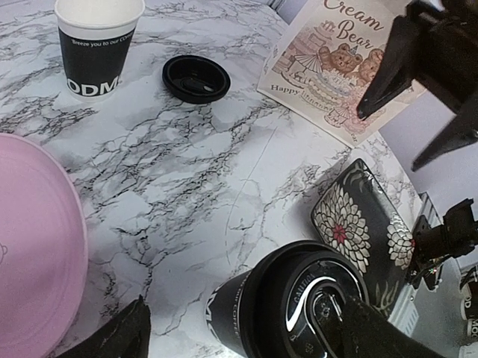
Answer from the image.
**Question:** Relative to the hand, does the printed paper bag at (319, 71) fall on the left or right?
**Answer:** right

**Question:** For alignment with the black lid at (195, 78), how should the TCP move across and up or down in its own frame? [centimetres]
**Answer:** left by 6.8cm and up by 8.5cm

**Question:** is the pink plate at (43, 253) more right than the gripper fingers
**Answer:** nope

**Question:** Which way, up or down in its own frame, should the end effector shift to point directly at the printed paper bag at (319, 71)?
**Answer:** up

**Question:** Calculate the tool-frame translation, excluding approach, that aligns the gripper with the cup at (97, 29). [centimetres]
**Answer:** left by 12.0cm and up by 13.7cm

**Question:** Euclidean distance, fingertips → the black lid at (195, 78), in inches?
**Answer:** 12.2in

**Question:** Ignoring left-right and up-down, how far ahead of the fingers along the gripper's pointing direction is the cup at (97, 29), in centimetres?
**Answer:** 13.1cm

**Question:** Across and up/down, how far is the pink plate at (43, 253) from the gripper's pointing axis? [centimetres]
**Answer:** left by 16.4cm and down by 3.0cm

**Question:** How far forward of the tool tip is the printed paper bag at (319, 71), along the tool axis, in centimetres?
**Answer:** 30.6cm

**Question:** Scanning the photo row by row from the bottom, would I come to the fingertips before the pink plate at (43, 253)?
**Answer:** yep

